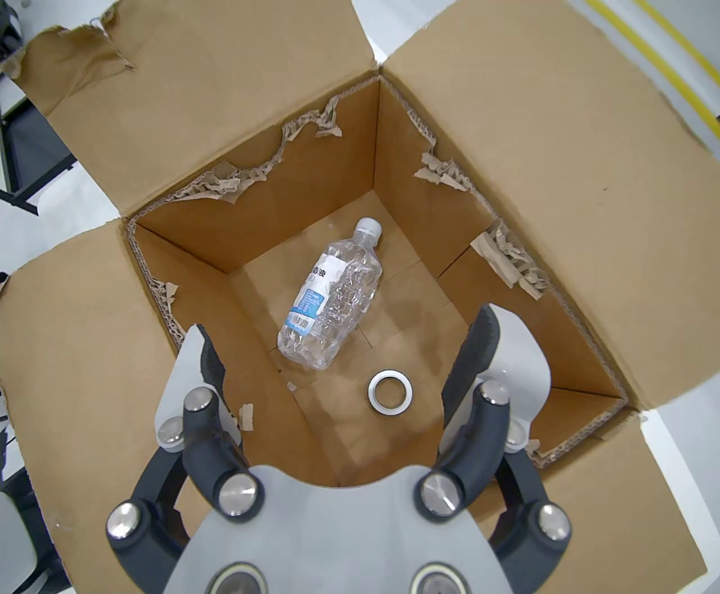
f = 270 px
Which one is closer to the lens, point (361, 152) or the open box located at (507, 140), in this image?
The open box located at (507, 140).
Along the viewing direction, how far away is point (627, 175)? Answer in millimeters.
154 millimeters.
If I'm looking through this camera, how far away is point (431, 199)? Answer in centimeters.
24.1 centimeters.
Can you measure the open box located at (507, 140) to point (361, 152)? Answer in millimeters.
146 millimeters.
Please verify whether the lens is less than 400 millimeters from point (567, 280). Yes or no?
Yes.
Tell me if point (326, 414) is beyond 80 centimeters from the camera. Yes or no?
No.
